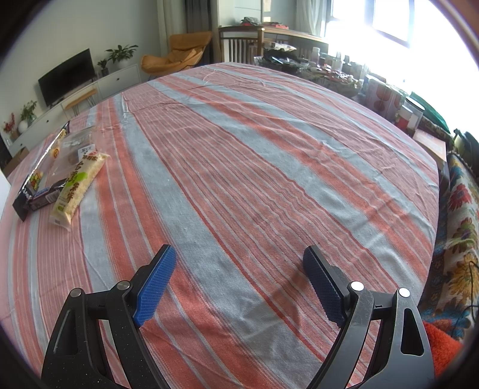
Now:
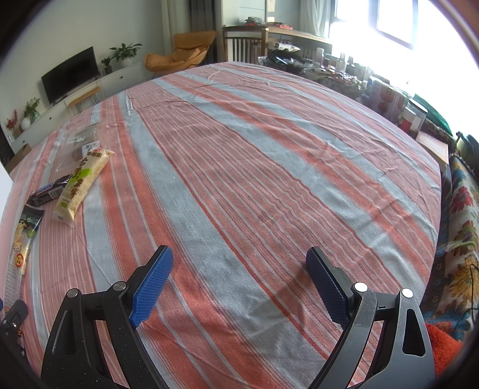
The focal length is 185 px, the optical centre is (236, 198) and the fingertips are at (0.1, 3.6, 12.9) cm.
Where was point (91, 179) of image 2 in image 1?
[87, 183]
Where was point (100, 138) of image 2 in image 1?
[95, 141]
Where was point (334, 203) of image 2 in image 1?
[329, 203]
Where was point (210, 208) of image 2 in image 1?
[204, 211]
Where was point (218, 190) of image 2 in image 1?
[212, 192]
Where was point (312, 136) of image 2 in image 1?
[307, 136]
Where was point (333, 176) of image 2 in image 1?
[329, 176]
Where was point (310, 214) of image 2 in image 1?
[304, 216]
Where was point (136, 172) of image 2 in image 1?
[131, 175]
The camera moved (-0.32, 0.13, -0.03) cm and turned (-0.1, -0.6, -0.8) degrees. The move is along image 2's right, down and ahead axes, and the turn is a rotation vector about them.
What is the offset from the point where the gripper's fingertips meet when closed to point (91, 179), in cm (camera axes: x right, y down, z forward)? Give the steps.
In image 1: (87, 183)
Lens distortion: too large to triangulate
Estimated depth ≈ 15.3 cm
Right of the camera ≈ -15.7 cm
Down from the camera ≈ -2.0 cm
From the fingertips = (right, down, depth) − fingertips = (-15.7, -2.0, 15.3) − (0.1, 3.6, 12.9) = (-15.8, -5.6, 2.4) cm
Between the fingers? no
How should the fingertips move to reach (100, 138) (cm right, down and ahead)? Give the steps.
In image 1: (95, 141)
Lens distortion: too large to triangulate
Estimated depth ≈ 21.8 cm
Right of the camera ≈ -21.2 cm
Down from the camera ≈ -9.3 cm
From the fingertips = (right, down, depth) − fingertips = (-21.2, -9.3, 21.8) − (0.1, 3.6, 12.9) = (-21.3, -12.9, 8.9) cm
Between the fingers? no
